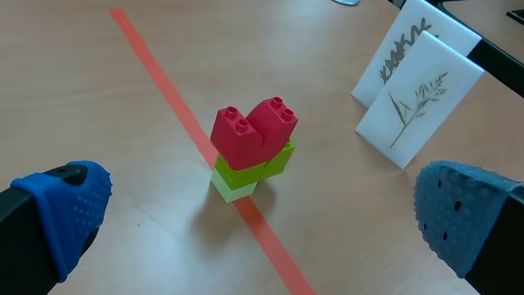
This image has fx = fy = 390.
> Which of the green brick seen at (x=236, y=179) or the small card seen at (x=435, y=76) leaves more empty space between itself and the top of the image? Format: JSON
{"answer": "the green brick"}
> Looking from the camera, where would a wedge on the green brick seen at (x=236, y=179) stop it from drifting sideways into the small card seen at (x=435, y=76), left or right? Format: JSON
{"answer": "right"}
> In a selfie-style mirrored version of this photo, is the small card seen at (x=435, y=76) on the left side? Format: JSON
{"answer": "yes"}
